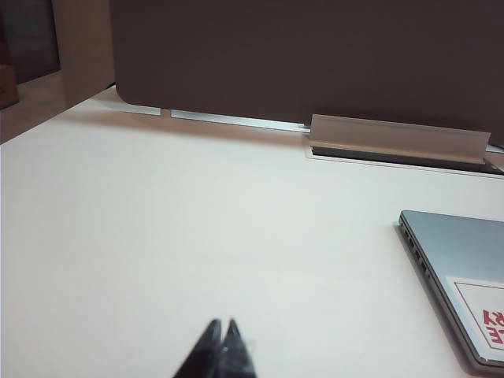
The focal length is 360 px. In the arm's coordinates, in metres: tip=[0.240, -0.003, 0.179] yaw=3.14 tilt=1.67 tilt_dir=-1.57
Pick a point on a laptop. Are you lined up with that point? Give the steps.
Laptop: pixel (465, 261)
Going straight down, the gripper lands: below the picture
Error right in the picture: about 0.240 m
Error up in the picture: about 0.248 m
Picture right, in the arm's axes = (cos(yaw), sin(yaw)) = (cos(3.14), sin(3.14)) = (-1.000, 0.002)
Picture up, in the arm's axes = (-sin(yaw), cos(yaw)) = (-0.002, -1.000)
Move = error right * picture right + error up * picture up = 0.240 * (-1.000, 0.002) + 0.248 * (-0.002, -1.000) = (-0.240, -0.248) m
New position = tip + move = (0.240, -0.003) + (-0.240, -0.248) = (0.000, -0.251) m
Length of the move = sqrt((-0.240)^2 + (-0.248)^2) = 0.345 m
Lined up (within 0.02 m)? 0.345 >= 0.02, so no
